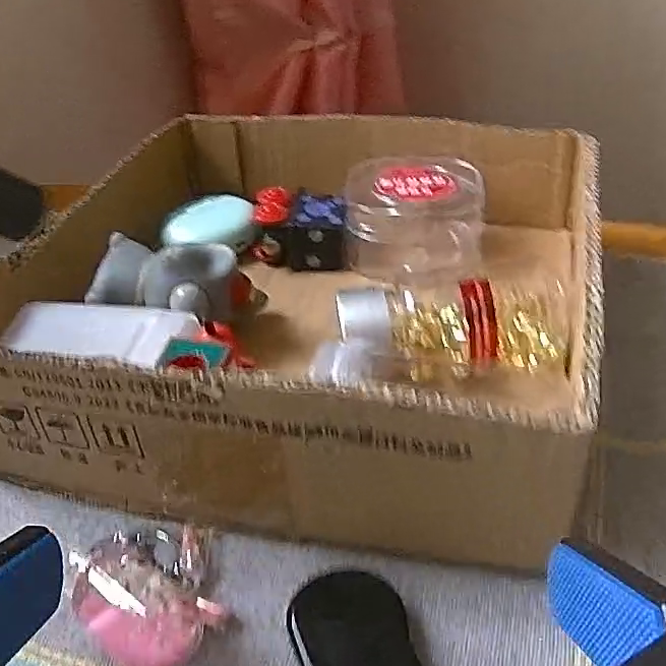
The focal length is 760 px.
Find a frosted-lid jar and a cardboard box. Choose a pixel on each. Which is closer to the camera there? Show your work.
Frosted-lid jar: at (415, 214), depth ≈ 37.1 cm
Cardboard box: at (472, 475), depth ≈ 23.2 cm
Depths: 23.2 < 37.1
Answer: cardboard box
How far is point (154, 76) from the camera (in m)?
0.829
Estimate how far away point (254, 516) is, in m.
0.277
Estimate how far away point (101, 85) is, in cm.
73.5
